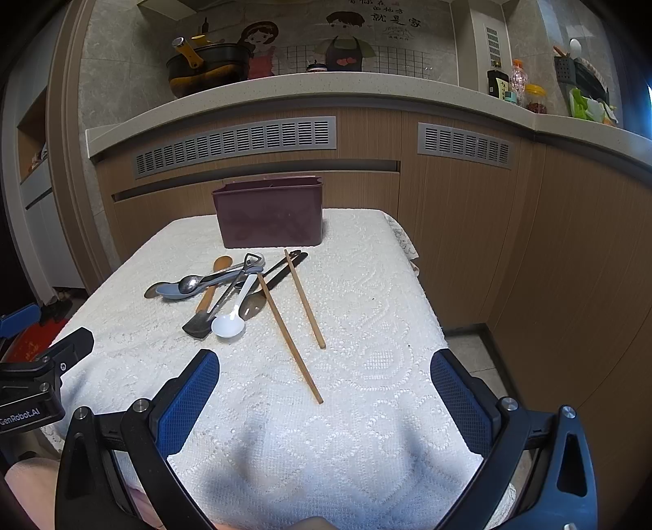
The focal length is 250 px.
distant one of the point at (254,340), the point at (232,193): the point at (232,193)
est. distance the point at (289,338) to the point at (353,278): 5.3 inches
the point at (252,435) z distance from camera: 6.2 inches
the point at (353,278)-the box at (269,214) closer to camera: the point at (353,278)
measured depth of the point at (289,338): 9.7 inches
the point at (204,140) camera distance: 20.1 inches
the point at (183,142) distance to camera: 20.0 inches
